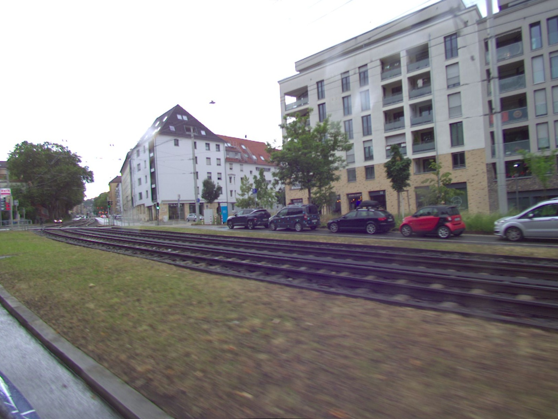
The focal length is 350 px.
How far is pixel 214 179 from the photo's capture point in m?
74.8

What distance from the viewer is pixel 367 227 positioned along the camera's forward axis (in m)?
19.9

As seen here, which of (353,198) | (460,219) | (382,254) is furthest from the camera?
(353,198)

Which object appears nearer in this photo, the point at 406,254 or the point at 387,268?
the point at 387,268

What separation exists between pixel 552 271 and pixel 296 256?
6.28 metres

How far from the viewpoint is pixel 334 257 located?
32.5 feet

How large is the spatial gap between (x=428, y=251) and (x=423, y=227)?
7066 millimetres

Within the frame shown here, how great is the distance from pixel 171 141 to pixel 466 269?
66.9m

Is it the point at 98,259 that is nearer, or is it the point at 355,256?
the point at 98,259

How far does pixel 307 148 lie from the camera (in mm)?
25803

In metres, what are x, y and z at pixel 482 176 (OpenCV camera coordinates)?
(19.44, -3.02, 33.42)

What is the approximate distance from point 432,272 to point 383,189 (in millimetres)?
33624

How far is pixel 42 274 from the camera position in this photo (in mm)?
7427

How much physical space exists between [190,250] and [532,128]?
107 ft

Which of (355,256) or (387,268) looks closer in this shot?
(387,268)

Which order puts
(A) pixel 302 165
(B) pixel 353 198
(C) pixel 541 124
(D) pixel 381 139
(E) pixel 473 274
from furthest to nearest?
(B) pixel 353 198, (D) pixel 381 139, (C) pixel 541 124, (A) pixel 302 165, (E) pixel 473 274

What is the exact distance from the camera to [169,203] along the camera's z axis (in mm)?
66957

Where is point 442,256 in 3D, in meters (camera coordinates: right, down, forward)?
(4.74, 1.32, 10.15)

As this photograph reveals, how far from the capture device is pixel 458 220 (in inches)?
653

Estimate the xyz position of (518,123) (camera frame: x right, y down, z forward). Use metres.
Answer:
(21.55, -7.52, 31.49)

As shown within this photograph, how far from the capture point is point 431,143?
36347 mm

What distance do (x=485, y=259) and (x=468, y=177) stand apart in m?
28.3

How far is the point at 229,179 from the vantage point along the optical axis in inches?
3069
